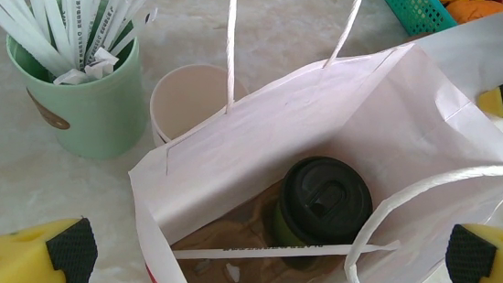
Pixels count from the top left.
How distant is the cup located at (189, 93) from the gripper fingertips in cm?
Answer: 26.5
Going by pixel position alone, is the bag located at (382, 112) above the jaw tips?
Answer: yes
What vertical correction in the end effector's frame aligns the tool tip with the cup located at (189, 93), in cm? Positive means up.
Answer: -6.6
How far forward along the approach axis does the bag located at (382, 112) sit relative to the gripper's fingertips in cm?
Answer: 19.4
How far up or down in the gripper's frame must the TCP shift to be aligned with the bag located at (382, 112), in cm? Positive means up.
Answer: -6.0
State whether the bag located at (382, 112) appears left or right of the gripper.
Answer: right
